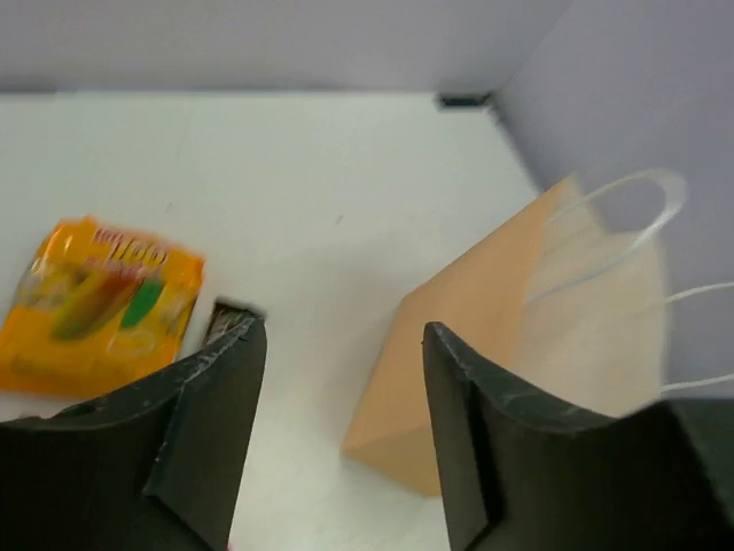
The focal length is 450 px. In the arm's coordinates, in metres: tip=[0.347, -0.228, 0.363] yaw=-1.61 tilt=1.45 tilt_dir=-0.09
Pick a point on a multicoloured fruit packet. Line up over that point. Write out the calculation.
Multicoloured fruit packet: at (98, 318)
Where the gripper would land: (215, 477)
Offset right in the picture: about -0.127 m
Offset up in the picture: about 0.113 m
Picture right, in the arm's axes = (cos(yaw), sin(yaw)) = (cos(-1.61), sin(-1.61)) = (-0.039, -0.999)
Picture up, in the arm's axes = (-sin(yaw), cos(yaw)) = (0.999, -0.039)
Move = offset right * picture right + offset up * picture up = -0.127 * (-0.039, -0.999) + 0.113 * (0.999, -0.039) = (0.118, 0.122) m
New position = tip + move = (0.347, -0.228) + (0.118, 0.122) = (0.465, -0.106) m
Length of the move = sqrt(0.118^2 + 0.122^2) = 0.170 m
Lined up already (within 0.02 m)? 0.170 >= 0.02, so no
